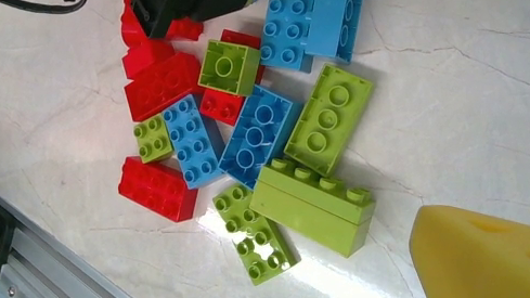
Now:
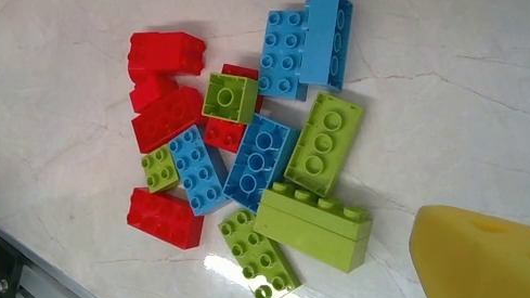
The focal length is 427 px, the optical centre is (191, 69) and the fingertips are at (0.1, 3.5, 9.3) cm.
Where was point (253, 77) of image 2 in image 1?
[254, 46]
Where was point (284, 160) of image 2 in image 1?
[285, 136]
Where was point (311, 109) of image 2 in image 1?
[316, 82]
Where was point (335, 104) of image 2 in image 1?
[342, 78]
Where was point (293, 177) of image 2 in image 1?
[293, 153]
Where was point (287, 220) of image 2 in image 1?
[286, 200]
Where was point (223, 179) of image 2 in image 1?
[219, 152]
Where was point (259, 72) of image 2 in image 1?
[262, 40]
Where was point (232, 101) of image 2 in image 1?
[231, 71]
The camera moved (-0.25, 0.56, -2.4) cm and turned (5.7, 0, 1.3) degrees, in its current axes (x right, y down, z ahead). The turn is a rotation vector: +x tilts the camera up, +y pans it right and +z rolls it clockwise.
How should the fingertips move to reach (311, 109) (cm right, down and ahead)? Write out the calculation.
Same point in image 1: (316, 82)
Lens distortion: small, but there's too little parallax to triangulate reliably
Estimated depth ≈ 29.0 cm
Right of the camera = (x − centre x) × depth / focal length = (311 − 191) × 29.0 / 427 = 8.1 cm
Down from the camera = (y − centre y) × depth / focal length = (109 − 69) × 29.0 / 427 = 2.7 cm
Offset = (right, down, depth) − fingertips = (8.1, 2.7, 29.0) − (0.1, 3.5, 9.3) = (8.0, -0.8, 19.7) cm
Would the fingertips close on that exact spot? no
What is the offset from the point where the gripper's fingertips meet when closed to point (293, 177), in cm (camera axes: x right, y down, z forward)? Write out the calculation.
Same point in image 1: (293, 153)
Lens distortion: small
Corrected for the turn = (293, 153) rotated by (-5.7, 0, -1.3) degrees = (298, 196)
Disparity in y = 196 − 177 = 19 px
Pixels from centre = 196 − 69 = 127 px
Depth = (focal length × move down − pixels from centre × move ahead) / disparity = (427 × 0.56 − 127 × (-2.4)) / 19 = (239.12 − (-304.8)) / 19 = 543.92 / 19 = 28.6 cm
Right of the camera = (x − centre x) × depth / focal length = (293 − 191) × 28.6 / 427 = 6.8 cm
Down from the camera = (y − centre y) × depth / focal length = (177 − 69) × 28.6 / 427 = 7.2 cm
Offset = (right, down, depth) − fingertips = (6.8, 7.2, 28.6) − (0.1, 3.5, 9.3) = (6.7, 3.7, 19.3) cm
Would the fingertips close on that exact spot? no
